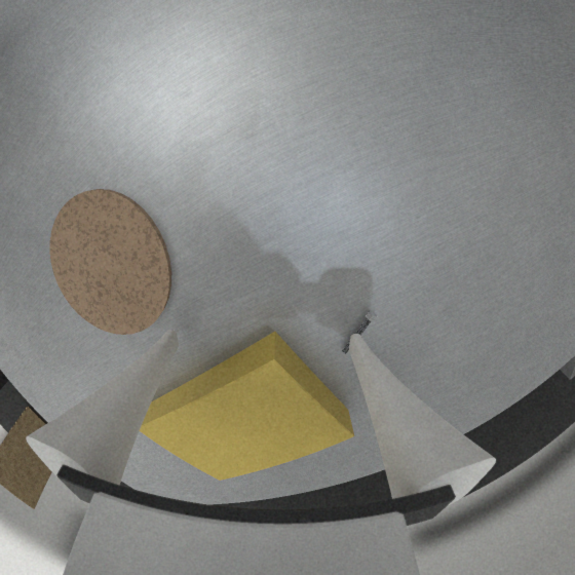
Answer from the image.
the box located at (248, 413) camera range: 0.158 m
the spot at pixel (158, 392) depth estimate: 0.190 m
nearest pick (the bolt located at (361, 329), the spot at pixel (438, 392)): the bolt located at (361, 329)
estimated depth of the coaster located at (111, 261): 0.138 m
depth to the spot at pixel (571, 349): 0.197 m
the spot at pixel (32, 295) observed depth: 0.150 m
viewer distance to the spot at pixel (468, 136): 0.114 m
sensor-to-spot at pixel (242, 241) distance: 0.140 m
